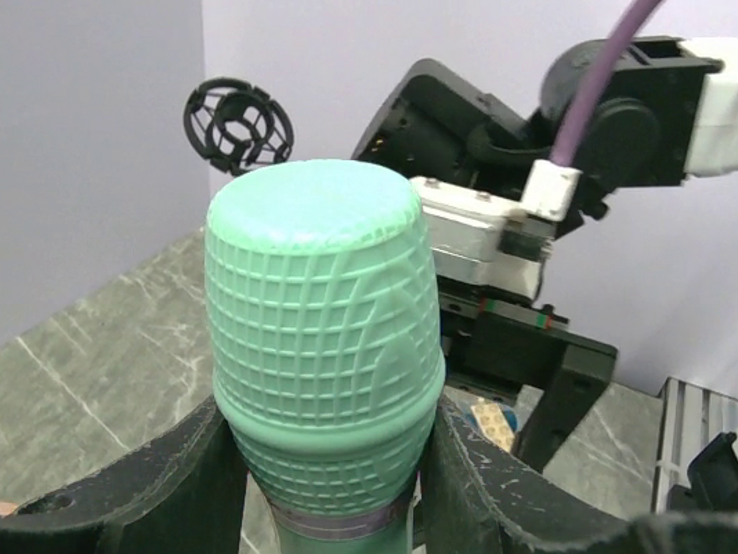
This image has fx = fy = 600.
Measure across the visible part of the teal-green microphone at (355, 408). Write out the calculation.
Real span ≈ 3.8 cm
Endpoints: (226, 418), (436, 403)
Span in pixels = √((436 − 226)² + (418 − 403)²) = 211 px
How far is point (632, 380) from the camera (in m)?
0.784
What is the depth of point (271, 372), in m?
0.097
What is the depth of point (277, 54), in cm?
76.7
